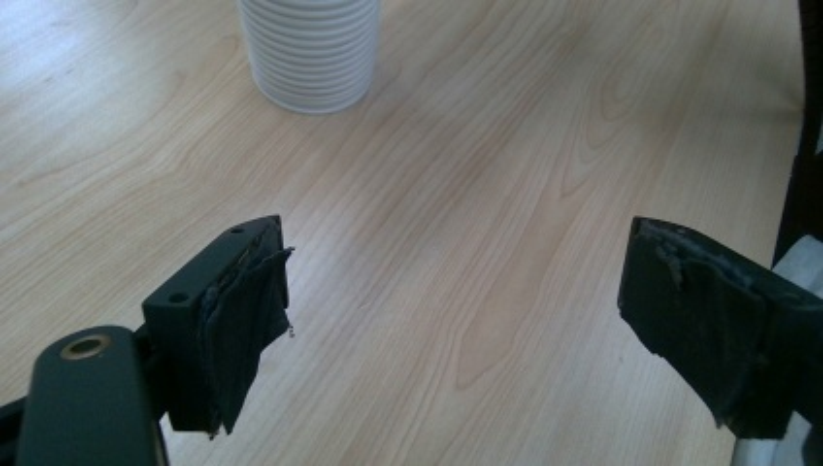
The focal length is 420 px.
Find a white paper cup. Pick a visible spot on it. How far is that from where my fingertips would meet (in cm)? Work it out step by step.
Where the fingertips would meet: at (449, 257), depth ≈ 11.2 cm
White paper cup: at (309, 35), depth ≈ 19.5 cm
Ahead = object depth - fingertip depth = 19.5 - 11.2 = 8.3 cm
Right of the fingertips ≈ -5.7 cm
Down from the fingertips ≈ -9.8 cm
Distance = sqrt(ahead^2 + right^2 + down^2) = sqrt(8.3^2 + (-5.7)^2 + (-9.8)^2) = 14.1 cm
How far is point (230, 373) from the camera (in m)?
0.07
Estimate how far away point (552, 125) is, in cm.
26.9
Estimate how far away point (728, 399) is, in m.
0.07
